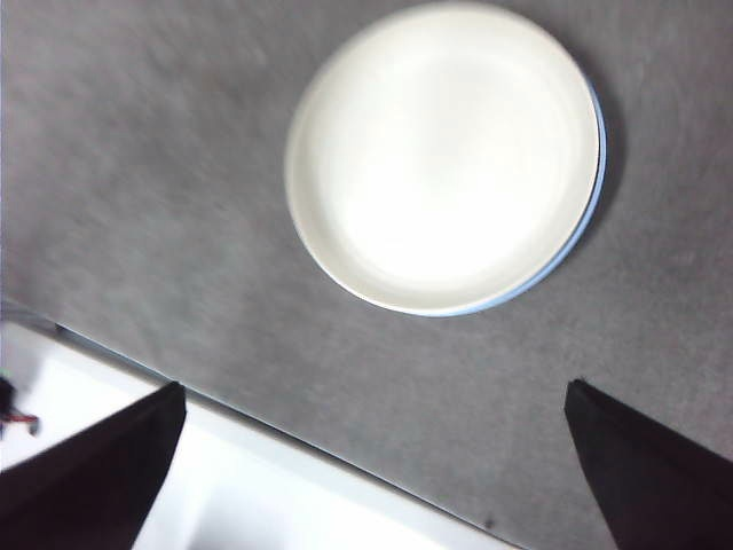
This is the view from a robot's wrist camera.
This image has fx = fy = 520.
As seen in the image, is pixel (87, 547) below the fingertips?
yes

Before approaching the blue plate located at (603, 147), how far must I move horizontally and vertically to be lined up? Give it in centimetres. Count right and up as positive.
[13.3, 3.1]

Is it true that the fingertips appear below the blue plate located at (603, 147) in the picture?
yes

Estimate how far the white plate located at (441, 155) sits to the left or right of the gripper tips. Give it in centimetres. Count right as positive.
4.5

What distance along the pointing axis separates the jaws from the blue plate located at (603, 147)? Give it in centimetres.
20.6

